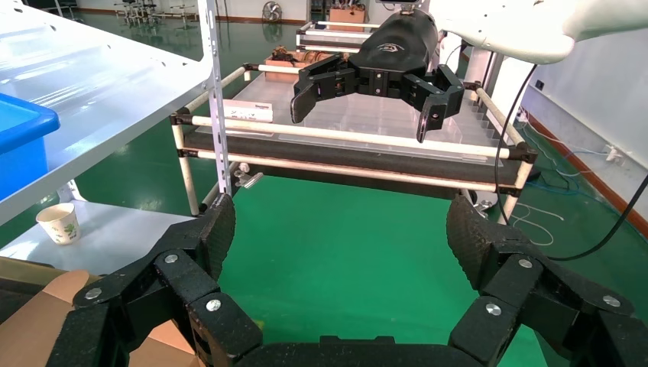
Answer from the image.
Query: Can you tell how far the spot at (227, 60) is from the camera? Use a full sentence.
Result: Measured from the camera, the spot at (227, 60) is 144.6 inches away.
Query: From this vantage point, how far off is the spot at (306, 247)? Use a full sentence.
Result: The estimated depth of the spot at (306, 247) from the camera is 25.3 inches.
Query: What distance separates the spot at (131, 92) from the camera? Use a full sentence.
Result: Judging by eye, the spot at (131, 92) is 21.0 inches from the camera.
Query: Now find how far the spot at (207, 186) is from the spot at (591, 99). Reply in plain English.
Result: Straight-line distance, the spot at (591, 99) to the spot at (207, 186): 115.6 inches.
